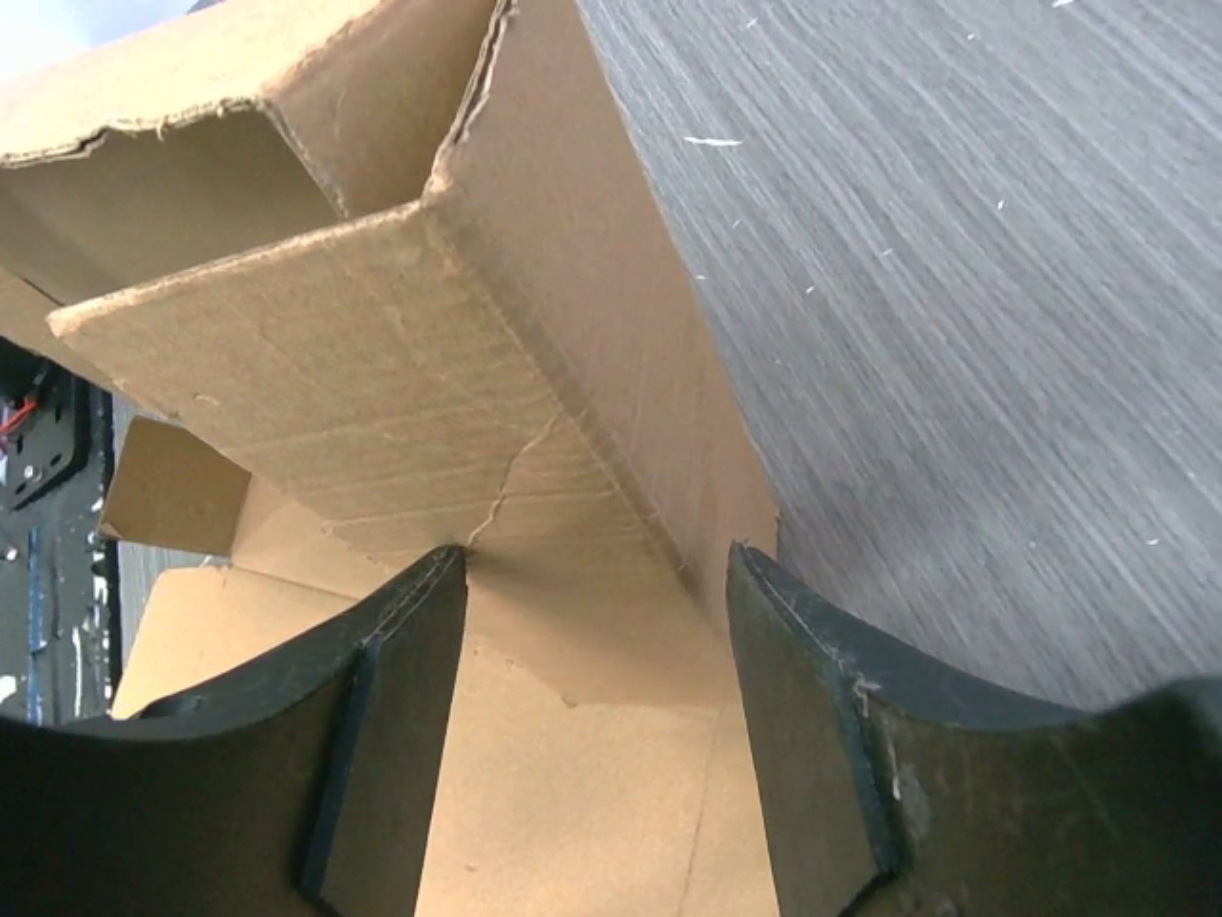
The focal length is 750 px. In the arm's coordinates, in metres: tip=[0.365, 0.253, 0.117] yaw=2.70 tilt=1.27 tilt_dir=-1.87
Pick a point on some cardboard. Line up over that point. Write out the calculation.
Cardboard: pixel (478, 363)
Going straight down, the gripper lands at: (589, 557)
Offset right in the image ≈ 0.011 m (measured in the arm's xy plane; from this camera angle, the point appears left of the landing spot)
Offset up in the image ≈ 0.012 m
Image right, in the arm's axes = (cos(yaw), sin(yaw)) = (cos(2.70), sin(2.70)) = (-0.904, 0.427)
Image up, in the arm's axes = (-sin(yaw), cos(yaw)) = (-0.427, -0.904)
Move = offset right × image right + offset up × image up = 0.011 × (-0.904, 0.427) + 0.012 × (-0.427, -0.904) = (-0.015, -0.006) m
New position = tip + move = (0.365, 0.253) + (-0.015, -0.006) = (0.350, 0.247) m
Distance to move = √((-0.015)² + (-0.006)²) = 0.016 m
Already lined up (within 0.02 m)? 0.016 < 0.02, so yes
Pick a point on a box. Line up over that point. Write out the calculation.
Box: pixel (575, 810)
Going straight down, the gripper lands at: (589, 557)
Offset right in the image ≈ -0.055 m
Offset up in the image ≈ -0.054 m
Image right, in the arm's axes = (cos(yaw), sin(yaw)) = (cos(2.70), sin(2.70)) = (-0.904, 0.427)
Image up, in the arm's axes = (-sin(yaw), cos(yaw)) = (-0.427, -0.904)
Move = offset right × image right + offset up × image up = -0.055 × (-0.904, 0.427) + (-0.054) × (-0.427, -0.904) = (0.073, 0.025) m
New position = tip + move = (0.365, 0.253) + (0.073, 0.025) = (0.438, 0.278) m
Distance to move = √(0.073² + 0.025²) = 0.077 m
Already lined up (within 0.02 m)? 0.077 ≥ 0.02, so no
